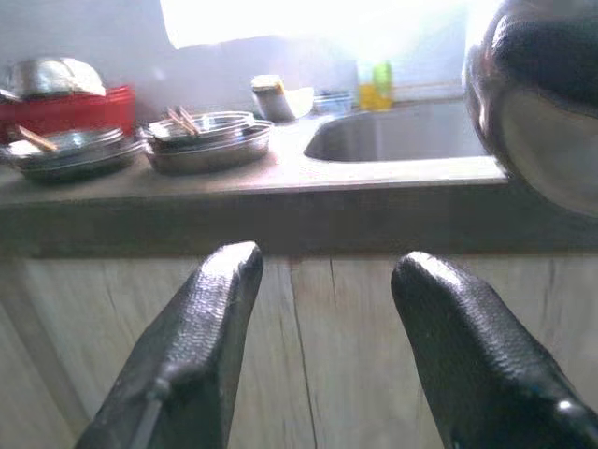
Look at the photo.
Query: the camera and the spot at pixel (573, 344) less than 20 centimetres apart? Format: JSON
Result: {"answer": false}
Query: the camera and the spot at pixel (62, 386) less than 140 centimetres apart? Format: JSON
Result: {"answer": true}
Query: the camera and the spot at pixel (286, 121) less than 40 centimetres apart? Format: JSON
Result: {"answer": false}
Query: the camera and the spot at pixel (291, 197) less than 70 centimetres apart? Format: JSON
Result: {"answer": true}
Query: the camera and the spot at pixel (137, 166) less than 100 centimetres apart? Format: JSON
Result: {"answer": true}
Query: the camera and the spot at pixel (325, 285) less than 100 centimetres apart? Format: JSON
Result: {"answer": true}
